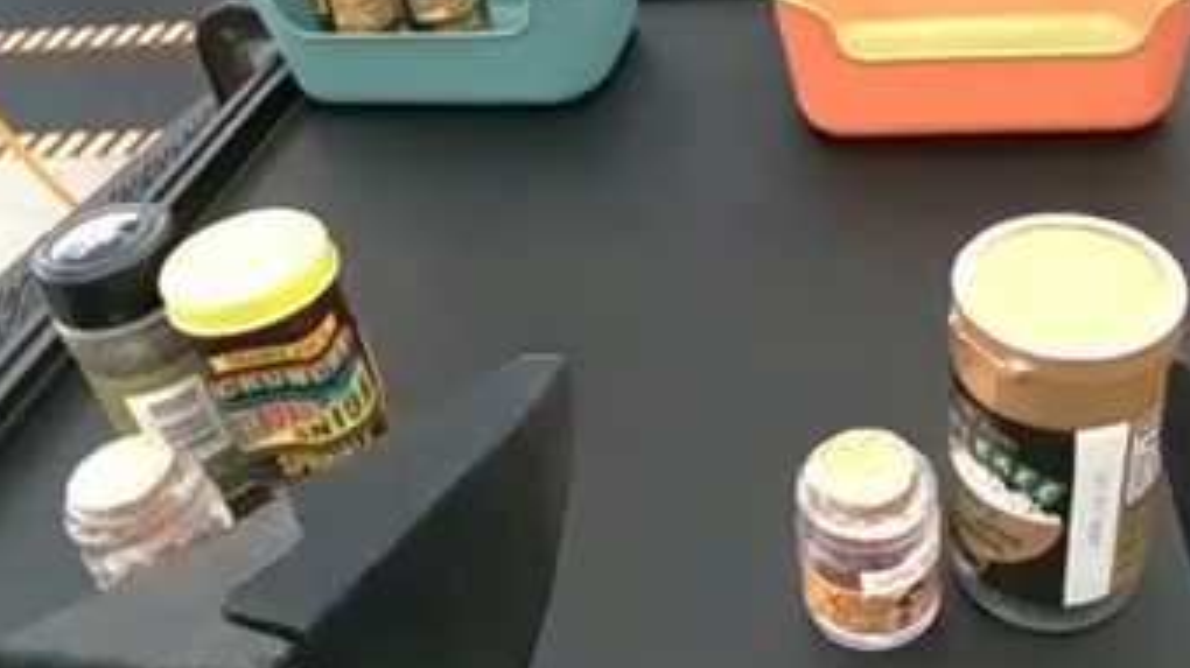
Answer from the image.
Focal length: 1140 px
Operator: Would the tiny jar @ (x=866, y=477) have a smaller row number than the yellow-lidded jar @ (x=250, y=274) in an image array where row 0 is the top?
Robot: no
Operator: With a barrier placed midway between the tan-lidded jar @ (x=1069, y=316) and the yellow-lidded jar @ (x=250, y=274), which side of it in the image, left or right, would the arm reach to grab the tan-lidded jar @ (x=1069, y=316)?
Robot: right
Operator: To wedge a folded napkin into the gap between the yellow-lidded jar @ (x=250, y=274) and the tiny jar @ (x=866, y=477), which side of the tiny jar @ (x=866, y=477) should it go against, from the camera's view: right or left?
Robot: left
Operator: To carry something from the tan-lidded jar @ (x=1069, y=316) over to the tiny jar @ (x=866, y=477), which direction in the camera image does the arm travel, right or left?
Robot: left
